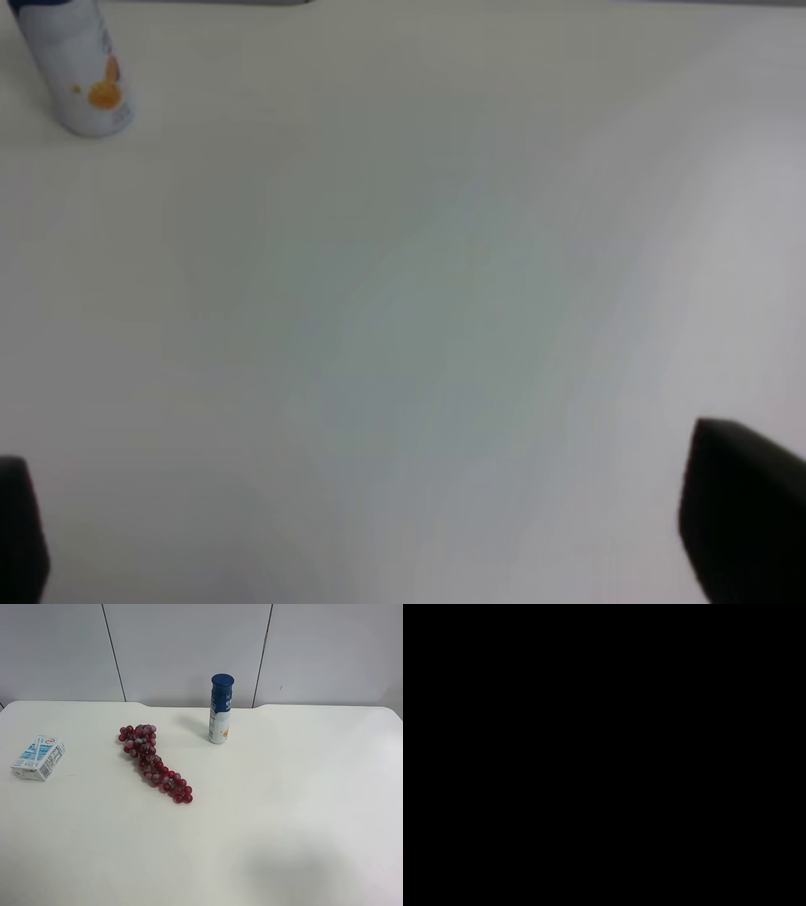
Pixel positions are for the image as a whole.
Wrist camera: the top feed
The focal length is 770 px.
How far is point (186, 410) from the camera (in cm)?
40.8
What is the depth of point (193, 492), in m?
0.383
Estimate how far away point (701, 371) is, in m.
0.416
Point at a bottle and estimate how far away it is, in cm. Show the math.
Position in the image: (79, 69)
Edges: (42, 75), (112, 46)
Span in the image = sqrt((112 - 42)^2 + (75 - 46)^2) = 76 px
Physical span ≈ 4.5 cm
Distance = focal length * physical span / span in the image = 770 * 4.5 / 76 = 45.6 cm
